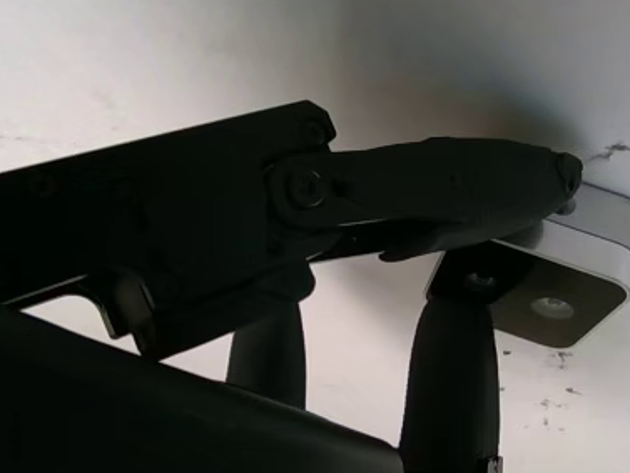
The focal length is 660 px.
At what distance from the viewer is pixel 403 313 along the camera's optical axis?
0.759ft

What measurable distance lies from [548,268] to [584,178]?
22 millimetres

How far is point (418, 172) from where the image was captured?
10.1cm

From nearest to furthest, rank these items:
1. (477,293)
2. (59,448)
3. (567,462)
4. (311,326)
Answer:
1. (59,448)
2. (477,293)
3. (311,326)
4. (567,462)

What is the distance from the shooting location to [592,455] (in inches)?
11.29

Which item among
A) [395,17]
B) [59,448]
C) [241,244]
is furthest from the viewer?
[395,17]

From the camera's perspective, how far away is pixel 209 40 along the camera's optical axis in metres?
0.152

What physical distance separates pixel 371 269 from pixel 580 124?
9.5 cm

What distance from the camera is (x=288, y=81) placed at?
0.152 m

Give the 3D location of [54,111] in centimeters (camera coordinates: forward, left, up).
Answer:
(20.3, 7.7, 3.7)

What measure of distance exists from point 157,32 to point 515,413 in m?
0.213

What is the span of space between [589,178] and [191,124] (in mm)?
103

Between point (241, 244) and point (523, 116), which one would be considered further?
point (523, 116)

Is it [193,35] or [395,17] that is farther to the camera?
[193,35]

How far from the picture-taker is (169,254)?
0.084 meters

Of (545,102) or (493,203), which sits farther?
(545,102)

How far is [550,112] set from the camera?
13.0cm

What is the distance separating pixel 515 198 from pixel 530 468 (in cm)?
27.8

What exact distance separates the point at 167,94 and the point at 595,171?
10.7cm

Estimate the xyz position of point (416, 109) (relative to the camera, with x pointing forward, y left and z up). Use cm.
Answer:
(14.4, -2.2, 2.8)

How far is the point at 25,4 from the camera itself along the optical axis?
16.6cm

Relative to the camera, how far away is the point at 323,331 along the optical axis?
10.77 inches

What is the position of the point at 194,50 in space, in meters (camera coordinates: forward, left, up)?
(0.157, 0.028, 0.043)
